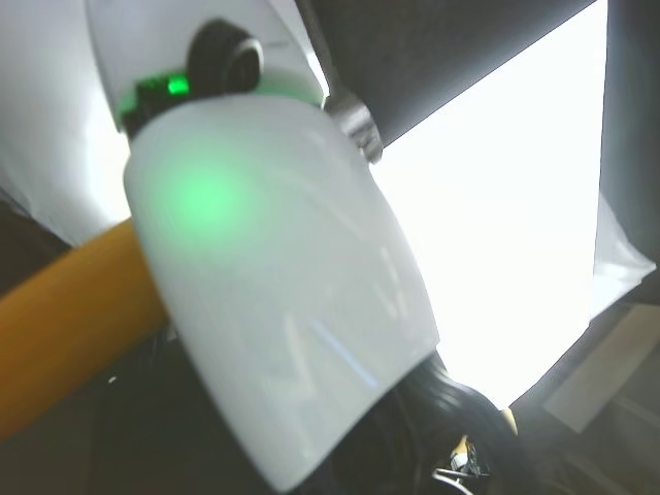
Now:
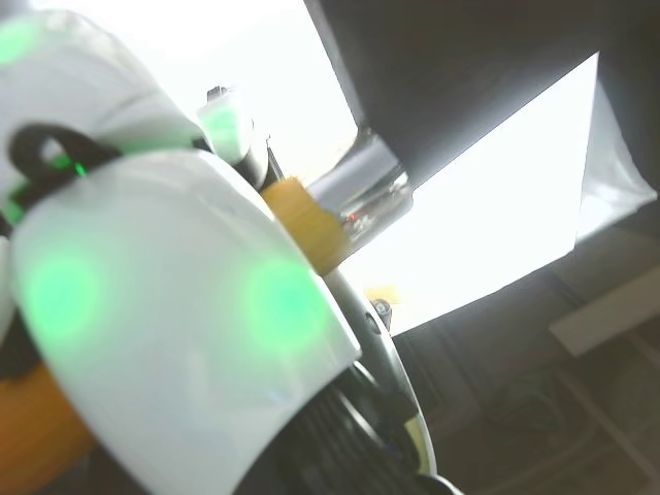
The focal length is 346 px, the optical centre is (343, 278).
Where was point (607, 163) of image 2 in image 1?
[610, 245]
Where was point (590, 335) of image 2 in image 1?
[584, 407]
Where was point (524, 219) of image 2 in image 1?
[553, 307]
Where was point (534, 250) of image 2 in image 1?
[562, 335]
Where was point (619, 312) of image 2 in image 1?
[601, 378]
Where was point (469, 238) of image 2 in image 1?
[510, 336]
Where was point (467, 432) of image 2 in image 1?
out of view
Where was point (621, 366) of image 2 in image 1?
[625, 434]
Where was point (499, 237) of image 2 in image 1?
[534, 329]
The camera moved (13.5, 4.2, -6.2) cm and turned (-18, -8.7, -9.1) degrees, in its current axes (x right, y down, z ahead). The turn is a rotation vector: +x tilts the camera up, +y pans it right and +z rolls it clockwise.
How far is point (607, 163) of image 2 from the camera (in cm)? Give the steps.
Same point in image 1: (610, 245)
Lens distortion: too large to triangulate
Depth: about 52.0 cm
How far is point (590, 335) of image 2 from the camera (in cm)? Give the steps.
Same point in image 1: (584, 407)
Lens distortion: too large to triangulate
Depth: about 166.9 cm
